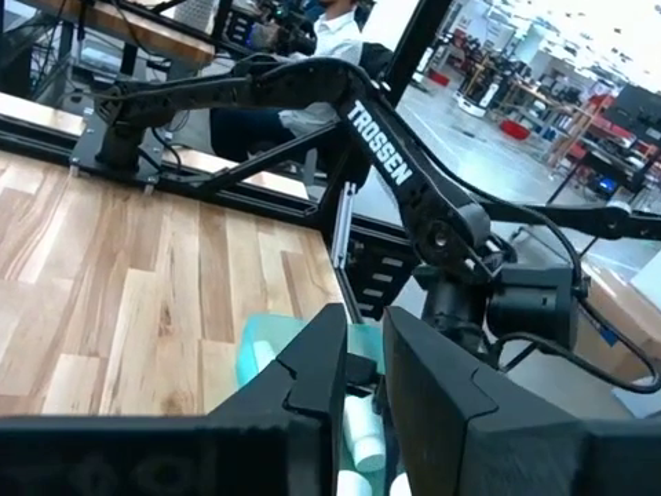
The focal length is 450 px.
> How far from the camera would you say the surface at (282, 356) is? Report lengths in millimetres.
approximately 77 mm
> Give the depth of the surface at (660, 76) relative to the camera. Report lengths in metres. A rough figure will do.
approximately 4.37 m
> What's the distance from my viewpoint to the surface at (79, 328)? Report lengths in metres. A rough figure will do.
approximately 0.45 m
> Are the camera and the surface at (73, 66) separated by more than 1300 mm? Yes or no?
yes
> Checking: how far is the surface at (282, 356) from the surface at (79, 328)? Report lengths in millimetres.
approximately 457 mm
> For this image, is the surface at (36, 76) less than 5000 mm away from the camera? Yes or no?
yes
